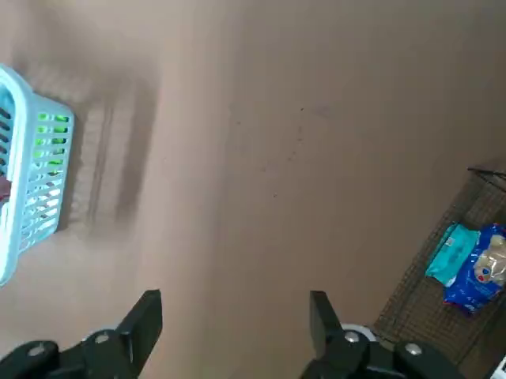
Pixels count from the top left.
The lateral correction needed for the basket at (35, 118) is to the left.
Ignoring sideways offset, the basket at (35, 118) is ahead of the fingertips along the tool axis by 26.3 centimetres.
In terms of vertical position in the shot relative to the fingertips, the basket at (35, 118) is further up.
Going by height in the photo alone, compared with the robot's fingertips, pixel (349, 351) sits lower.
